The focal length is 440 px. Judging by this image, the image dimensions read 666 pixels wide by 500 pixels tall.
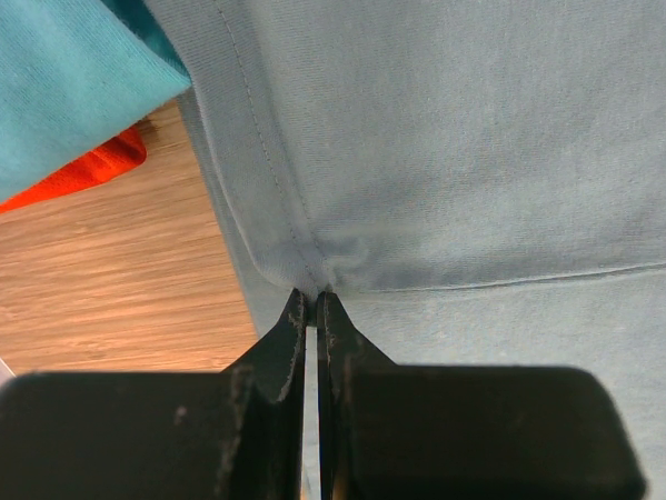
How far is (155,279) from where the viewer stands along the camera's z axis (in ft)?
0.557

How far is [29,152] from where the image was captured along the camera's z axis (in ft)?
0.338

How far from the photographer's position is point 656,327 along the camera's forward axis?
145 mm

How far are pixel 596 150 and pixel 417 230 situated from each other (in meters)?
0.054

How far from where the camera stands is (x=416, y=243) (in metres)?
0.142

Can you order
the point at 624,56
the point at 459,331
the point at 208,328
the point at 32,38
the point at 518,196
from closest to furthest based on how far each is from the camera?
1. the point at 32,38
2. the point at 624,56
3. the point at 518,196
4. the point at 459,331
5. the point at 208,328

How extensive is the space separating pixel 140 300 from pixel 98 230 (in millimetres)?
33

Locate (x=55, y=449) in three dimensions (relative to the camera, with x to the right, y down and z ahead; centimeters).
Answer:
(-2.0, 1.4, 3.0)

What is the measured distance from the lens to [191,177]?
0.144 metres

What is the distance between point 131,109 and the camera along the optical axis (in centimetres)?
10.0

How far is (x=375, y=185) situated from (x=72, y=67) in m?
0.083

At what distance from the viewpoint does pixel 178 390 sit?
0.109ft

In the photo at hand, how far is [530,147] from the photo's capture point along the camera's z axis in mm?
121

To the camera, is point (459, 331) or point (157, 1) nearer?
point (157, 1)

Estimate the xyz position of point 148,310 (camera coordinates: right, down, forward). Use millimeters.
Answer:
(-77, 25, 179)

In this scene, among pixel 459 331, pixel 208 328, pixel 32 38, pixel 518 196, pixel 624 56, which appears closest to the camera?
pixel 32 38

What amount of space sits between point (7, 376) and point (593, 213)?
273mm

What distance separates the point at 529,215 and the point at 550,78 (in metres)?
0.039

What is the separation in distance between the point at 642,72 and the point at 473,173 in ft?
0.152

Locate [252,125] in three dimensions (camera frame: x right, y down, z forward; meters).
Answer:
(-0.023, -0.037, 0.127)

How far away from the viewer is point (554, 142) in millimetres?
120

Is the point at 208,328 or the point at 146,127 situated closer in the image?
the point at 146,127
